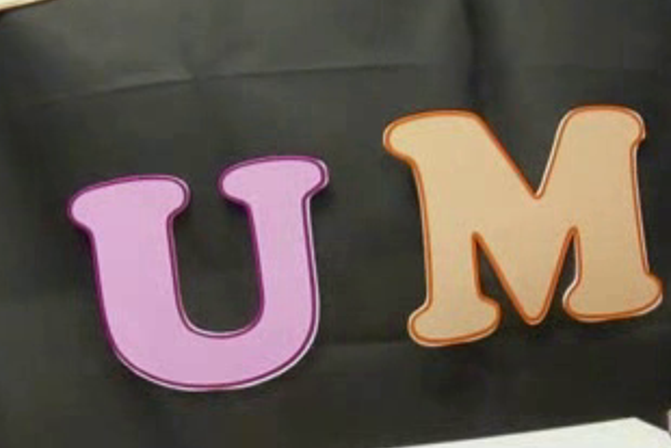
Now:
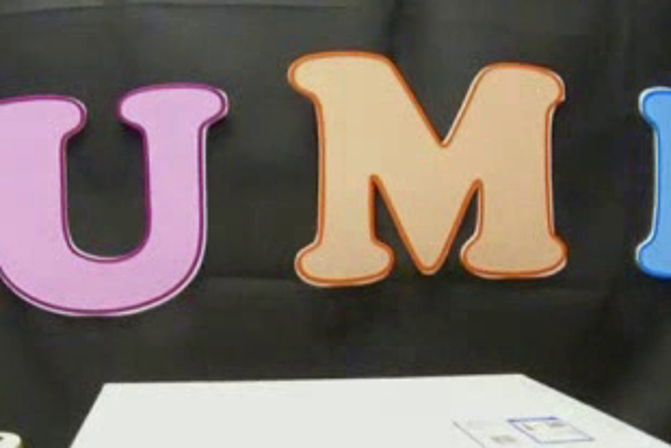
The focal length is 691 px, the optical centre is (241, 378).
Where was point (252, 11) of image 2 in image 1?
[338, 75]
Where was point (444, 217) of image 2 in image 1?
[545, 267]
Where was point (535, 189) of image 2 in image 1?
[627, 229]
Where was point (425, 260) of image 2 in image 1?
[530, 311]
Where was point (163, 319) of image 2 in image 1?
[282, 388]
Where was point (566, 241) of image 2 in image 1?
[660, 277]
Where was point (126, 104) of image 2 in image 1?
[227, 180]
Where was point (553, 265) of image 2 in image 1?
[650, 302]
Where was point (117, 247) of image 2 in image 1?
[233, 322]
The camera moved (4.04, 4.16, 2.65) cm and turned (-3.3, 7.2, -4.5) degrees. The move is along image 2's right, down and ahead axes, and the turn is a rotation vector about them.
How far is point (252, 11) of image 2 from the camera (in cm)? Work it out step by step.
Match in image 1: (338, 75)
Lens distortion: too large to triangulate
Depth by eye ≈ 71.0 cm
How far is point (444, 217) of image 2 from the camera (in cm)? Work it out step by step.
Match in image 1: (545, 267)
Lens distortion: too large to triangulate
Depth by eye ≈ 75.3 cm
